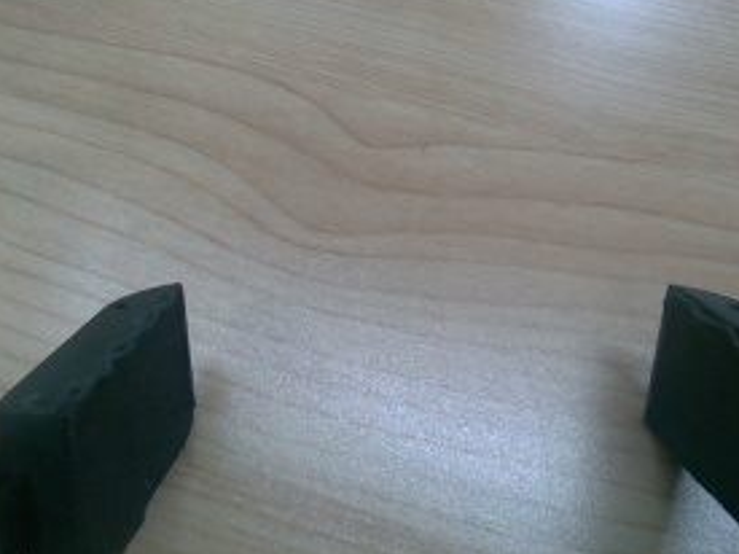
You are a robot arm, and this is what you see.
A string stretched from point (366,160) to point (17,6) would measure 11 cm.
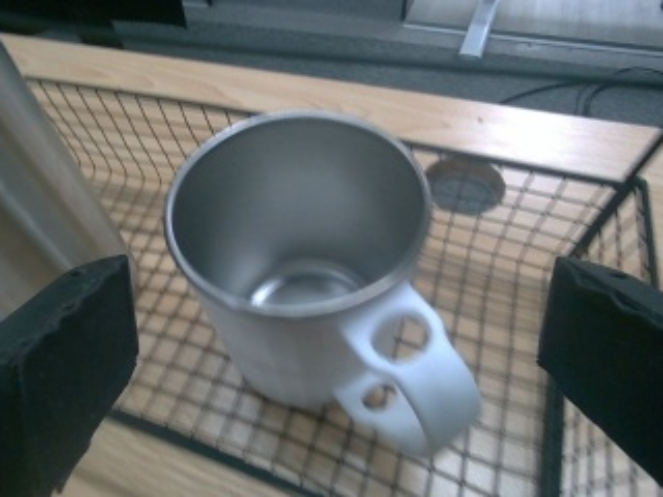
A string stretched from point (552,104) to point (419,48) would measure 44 cm.
